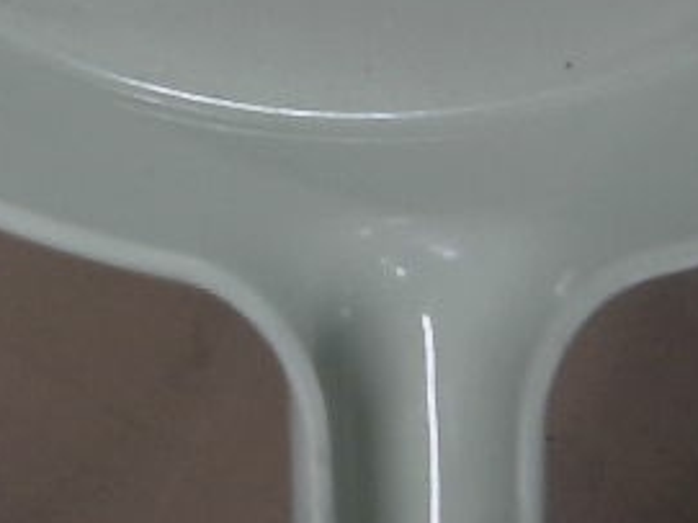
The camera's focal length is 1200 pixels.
Relative to the camera, the point at 163,351 sits at a depth of 40.9 centimeters.
With the point at 269,310 set to zero depth, the point at 256,6 sits at 4.5 centimeters.
The depth of the point at 454,452 is 14.4 centimeters.
